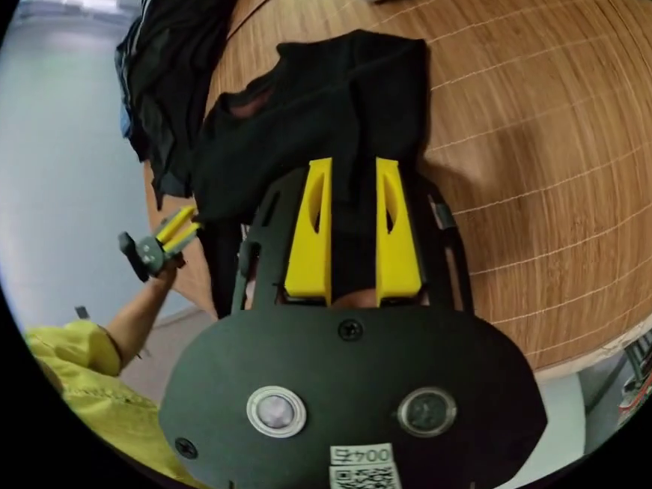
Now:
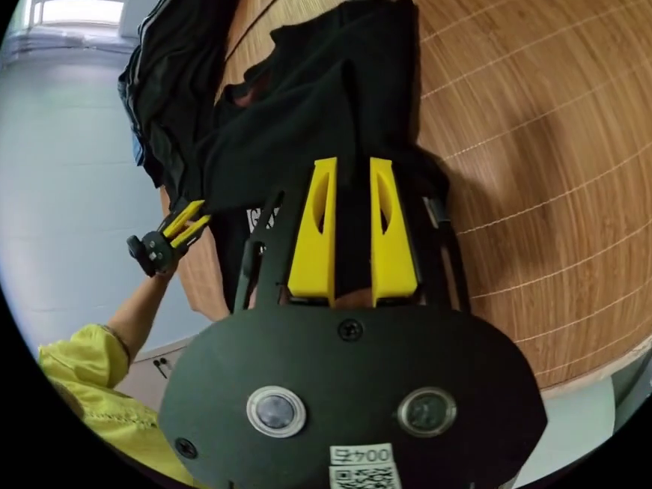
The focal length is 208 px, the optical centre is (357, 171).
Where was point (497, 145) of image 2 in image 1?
[482, 142]
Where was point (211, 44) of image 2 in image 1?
[215, 21]
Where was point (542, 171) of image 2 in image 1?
[519, 168]
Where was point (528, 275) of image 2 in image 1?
[502, 260]
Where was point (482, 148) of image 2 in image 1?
[468, 143]
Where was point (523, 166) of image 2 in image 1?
[503, 162]
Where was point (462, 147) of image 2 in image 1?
[450, 140]
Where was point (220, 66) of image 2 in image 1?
[221, 44]
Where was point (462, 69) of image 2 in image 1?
[458, 72]
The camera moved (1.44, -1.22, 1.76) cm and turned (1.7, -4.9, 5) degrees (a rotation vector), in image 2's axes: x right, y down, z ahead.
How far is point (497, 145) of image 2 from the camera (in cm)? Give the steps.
Match in image 1: (482, 142)
Lens distortion: too large to triangulate
Depth by eye ≈ 15.2 cm
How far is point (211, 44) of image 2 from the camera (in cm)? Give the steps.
Match in image 1: (215, 21)
Lens distortion: too large to triangulate
Depth by eye ≈ 38.8 cm
